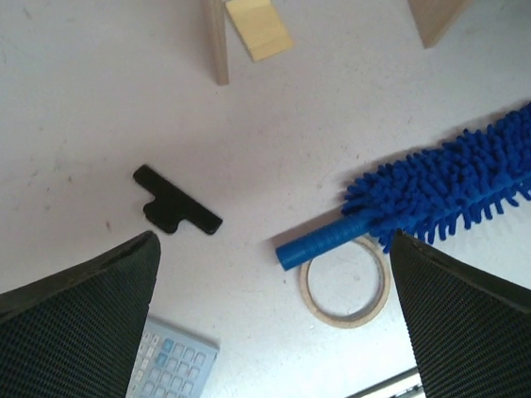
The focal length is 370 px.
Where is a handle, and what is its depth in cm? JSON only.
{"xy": [321, 240], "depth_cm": 35.3}
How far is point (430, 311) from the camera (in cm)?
11.1
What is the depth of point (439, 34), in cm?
41.3
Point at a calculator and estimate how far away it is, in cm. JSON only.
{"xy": [170, 375], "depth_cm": 33.0}
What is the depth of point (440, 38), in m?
0.42
